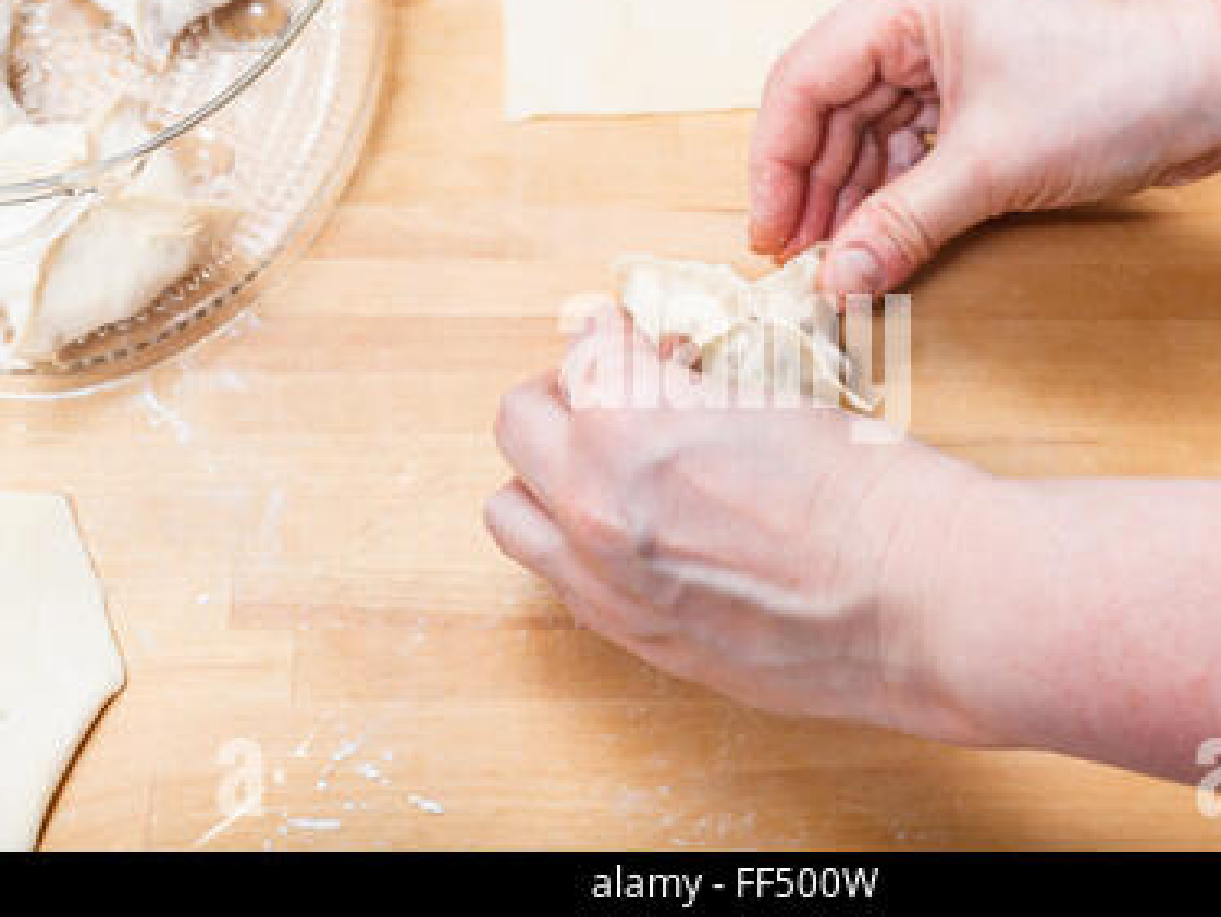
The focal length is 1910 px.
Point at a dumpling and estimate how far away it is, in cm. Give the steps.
Location: (749, 324)
Opposite edges: (618, 272), (873, 396)
Apparent size = √((873 - 618)² + (396 - 272)²) = 284 px
True size ≈ 6.2 cm
Depth = focal length · true size / apparent size = 1910 · 6.2 / 284 = 41.7 cm
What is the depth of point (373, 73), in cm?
45.3
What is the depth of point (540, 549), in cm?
37.2
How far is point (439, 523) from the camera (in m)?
0.411
